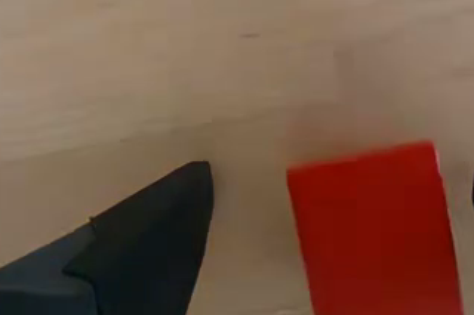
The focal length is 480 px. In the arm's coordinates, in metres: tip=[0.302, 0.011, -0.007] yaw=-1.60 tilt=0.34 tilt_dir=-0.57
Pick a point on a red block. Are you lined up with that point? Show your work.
Red block: at (375, 247)
Spot straight below the gripper: (334, 183)
Gap right in the image ≈ 0.000 m
Gap up in the image ≈ -0.006 m
Image right, in the arm's axes = (cos(yaw), sin(yaw)) = (cos(-1.60), sin(-1.60)) = (-0.029, -1.000)
Image up, in the arm's axes = (-sin(yaw), cos(yaw)) = (1.000, -0.029)
Move = gap right × image right + gap up × image up = 0.000 × (-0.029, -1.000) + (-0.006) × (1.000, -0.029) = (-0.006, 0.000) m
Target = tip + move = (0.302, 0.011) + (-0.006, 0.000) = (0.296, 0.011) m
Length of the move = √((-0.006)² + 0.000²) = 0.006 m
Lined up (within 0.02 m)? 0.006 < 0.02, so yes
